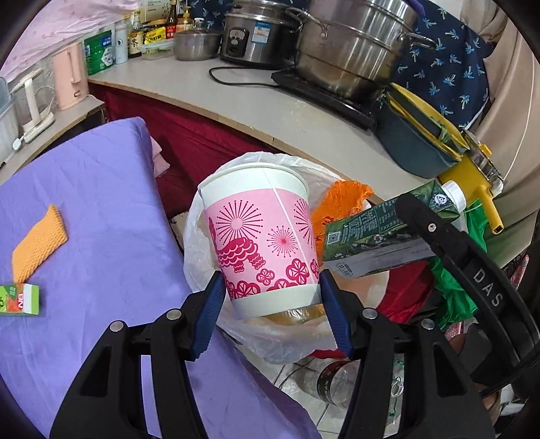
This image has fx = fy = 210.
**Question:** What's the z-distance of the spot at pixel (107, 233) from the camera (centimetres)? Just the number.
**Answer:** 20

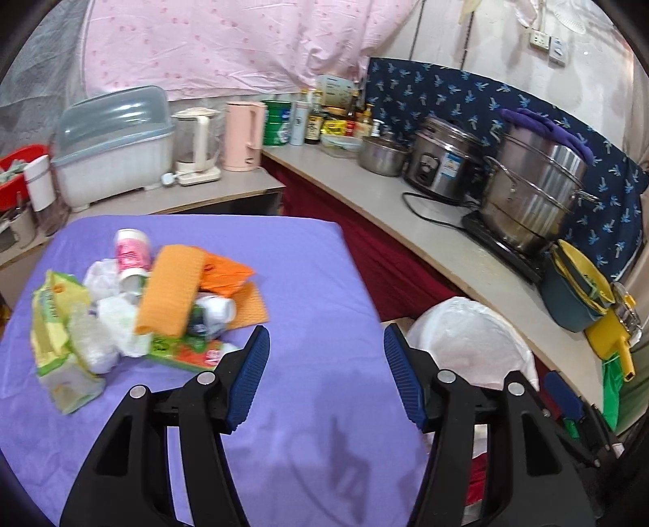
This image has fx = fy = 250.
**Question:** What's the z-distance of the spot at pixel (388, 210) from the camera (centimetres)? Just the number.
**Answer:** 60

